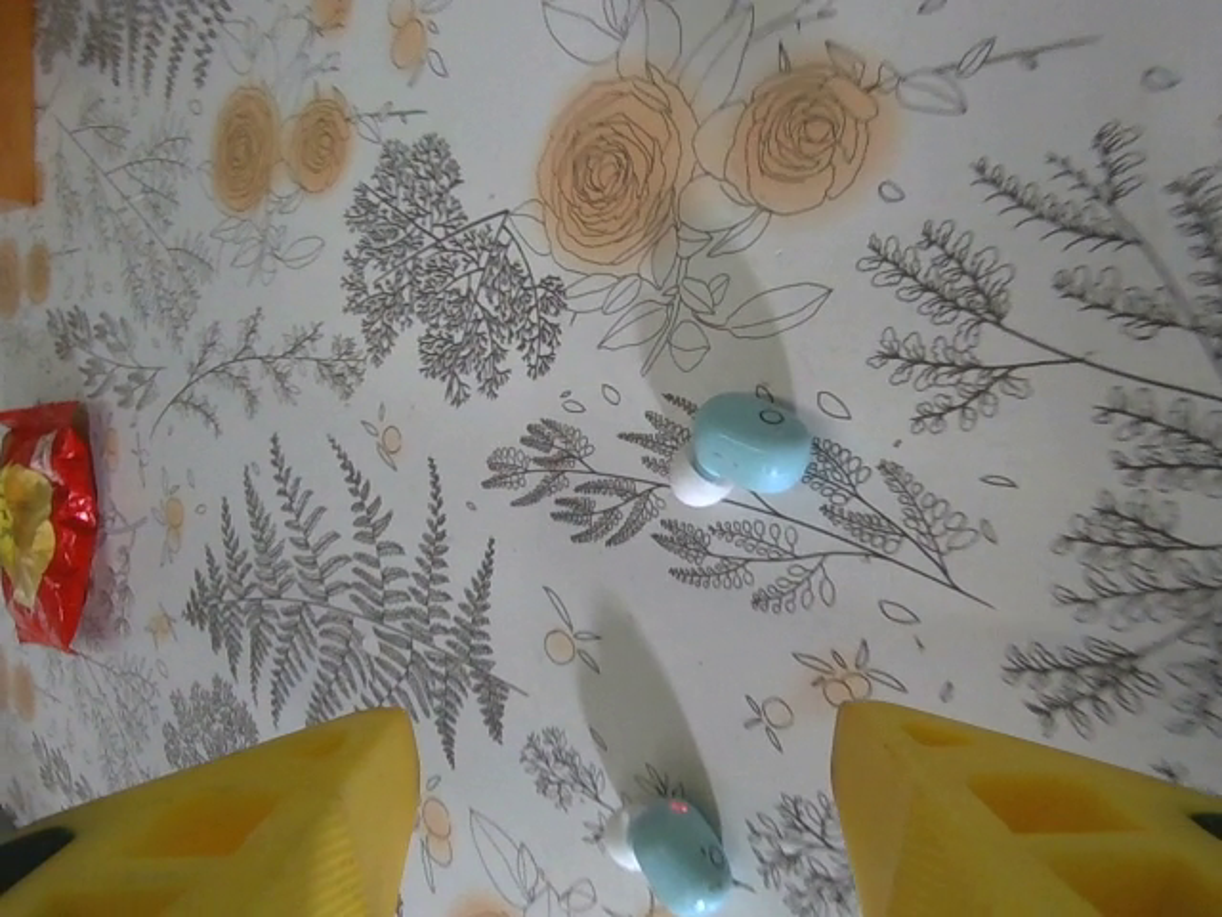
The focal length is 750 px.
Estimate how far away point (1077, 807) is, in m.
0.069
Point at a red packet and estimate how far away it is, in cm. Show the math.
Position in the image: (48, 491)
Opposite edges: (49, 405), (49, 644)
Span in pixels = 644 - 405 = 239 px
Physical span: about 9.9 cm
Distance from the camera = focal length * physical span / span in pixels = 750 * 9.9 / 239 = 31.1 cm
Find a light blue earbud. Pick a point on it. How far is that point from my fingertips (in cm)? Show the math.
Where the fingertips would meet: pixel (626, 742), depth: about 9.3 cm
Light blue earbud: pixel (749, 444), depth: about 12.6 cm
Forward = object depth - fingertip depth = 12.6 - 9.3 = 3.3 cm
Right of the fingertips: about 2.1 cm
Down from the fingertips: about -3.8 cm
Distance = sqrt(forward^2 + right^2 + down^2) = sqrt(3.3^2 + 2.1^2 + (-3.8)^2) = 5.5 cm
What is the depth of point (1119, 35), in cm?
10.6
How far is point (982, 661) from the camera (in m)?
0.119
